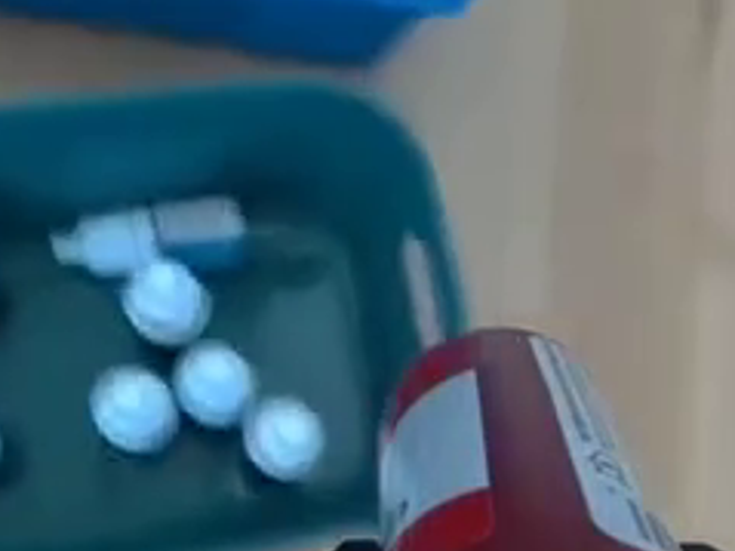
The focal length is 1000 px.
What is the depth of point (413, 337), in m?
0.248
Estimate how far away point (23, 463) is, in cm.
25.4
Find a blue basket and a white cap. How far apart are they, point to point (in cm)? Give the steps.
Blue basket: pixel (299, 4), depth ≈ 24.1 cm
White cap: pixel (133, 414), depth ≈ 22.4 cm
Difference in the image plane ≈ 10.5 cm
Depth difference = 24.1 - 22.4 = 1.7 cm
Distance = sqrt(difference in the image plane^2 + depth difference^2) = sqrt(10.5^2 + 1.7^2) = 10.6 cm
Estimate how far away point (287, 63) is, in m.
0.288
